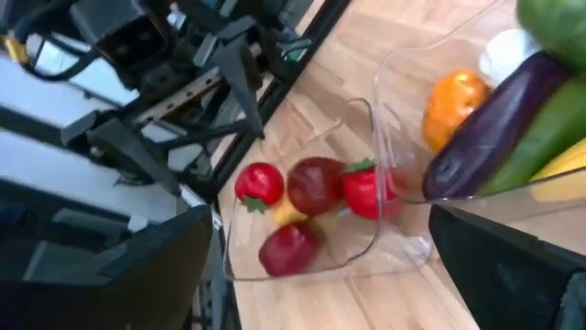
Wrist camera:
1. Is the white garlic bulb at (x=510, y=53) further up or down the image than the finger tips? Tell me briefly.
In the image, the white garlic bulb at (x=510, y=53) appears further up.
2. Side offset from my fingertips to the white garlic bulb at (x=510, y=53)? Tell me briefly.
It's 17.3 centimeters to the right.
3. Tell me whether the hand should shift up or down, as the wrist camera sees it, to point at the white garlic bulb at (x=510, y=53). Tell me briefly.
Up, toward the white garlic bulb at (x=510, y=53).
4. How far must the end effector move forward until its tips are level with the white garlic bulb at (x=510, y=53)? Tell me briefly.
Around 17.8 centimeters to go.
